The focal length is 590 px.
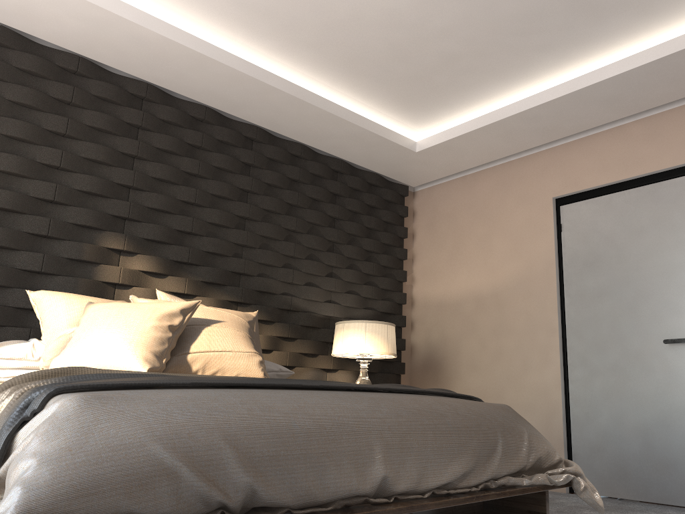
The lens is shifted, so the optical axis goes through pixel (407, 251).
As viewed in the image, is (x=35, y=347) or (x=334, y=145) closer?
(x=35, y=347)

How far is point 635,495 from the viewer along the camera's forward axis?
12.0 feet

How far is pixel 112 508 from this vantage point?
1202 mm

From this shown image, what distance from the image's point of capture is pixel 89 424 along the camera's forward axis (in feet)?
4.24

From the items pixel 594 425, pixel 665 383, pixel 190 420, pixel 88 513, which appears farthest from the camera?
pixel 594 425

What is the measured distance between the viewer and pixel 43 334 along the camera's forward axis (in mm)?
2653

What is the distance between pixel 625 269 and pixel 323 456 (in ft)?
9.75

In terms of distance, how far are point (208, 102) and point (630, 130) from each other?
2912 mm

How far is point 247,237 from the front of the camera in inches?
160

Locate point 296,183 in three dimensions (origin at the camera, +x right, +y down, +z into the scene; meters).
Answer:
(-0.85, -0.52, 4.51)

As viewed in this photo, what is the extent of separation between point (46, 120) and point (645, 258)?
373 centimetres

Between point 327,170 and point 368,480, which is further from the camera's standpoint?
point 327,170

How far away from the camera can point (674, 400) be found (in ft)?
11.9

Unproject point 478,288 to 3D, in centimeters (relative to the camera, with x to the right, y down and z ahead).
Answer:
(58, 31, 480)

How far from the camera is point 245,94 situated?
3.86 metres

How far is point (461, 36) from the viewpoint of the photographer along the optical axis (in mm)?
3506

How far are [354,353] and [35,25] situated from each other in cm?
264

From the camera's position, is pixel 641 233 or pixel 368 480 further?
pixel 641 233

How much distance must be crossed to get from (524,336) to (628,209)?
118cm

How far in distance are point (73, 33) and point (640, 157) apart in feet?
11.7

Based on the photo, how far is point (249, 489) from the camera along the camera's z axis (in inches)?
56.5

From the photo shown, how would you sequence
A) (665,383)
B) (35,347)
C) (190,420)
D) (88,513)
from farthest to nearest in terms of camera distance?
(665,383), (35,347), (190,420), (88,513)

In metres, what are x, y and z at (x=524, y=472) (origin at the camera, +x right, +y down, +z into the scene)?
(0.47, 0.89, 2.36)
